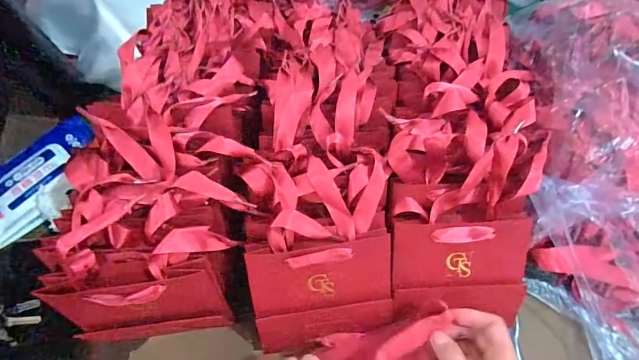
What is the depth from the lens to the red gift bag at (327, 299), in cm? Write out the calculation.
Edge pixels: (251, 301), (391, 282)
Actual size across the line of sight: about 14.1 cm
Size in the image = sqrt((391 - 251)^2 + (301 - 282)^2) = 141 px
Focal length: about 370 px
Distance = focal length * actual size / size in the image = 370 * 14.1 / 141 = 37.0 cm
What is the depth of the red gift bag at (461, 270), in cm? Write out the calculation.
Edge pixels: (392, 269), (524, 269)
Actual size across the line of sight: about 13.8 cm
Size in the image = 524 - 392 = 132 px
Distance = focal length * actual size / size in the image = 370 * 13.8 / 132 = 38.7 cm
